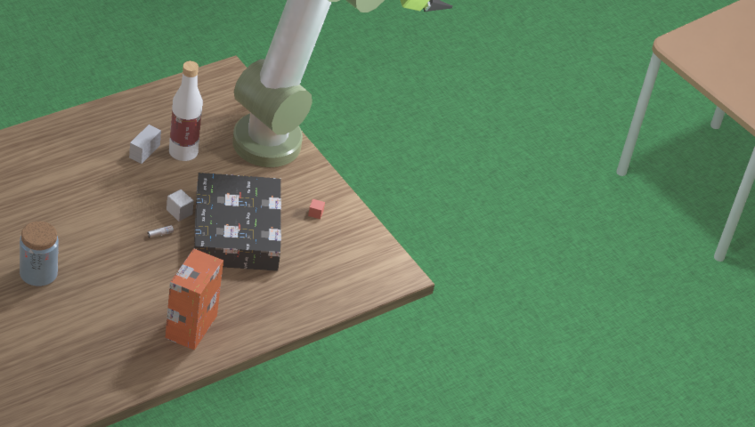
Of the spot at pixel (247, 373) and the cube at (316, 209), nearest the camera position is the cube at (316, 209).
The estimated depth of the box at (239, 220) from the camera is 3.73 m.
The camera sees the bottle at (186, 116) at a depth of 3.82 m.
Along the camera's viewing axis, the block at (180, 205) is 3.75 m out.
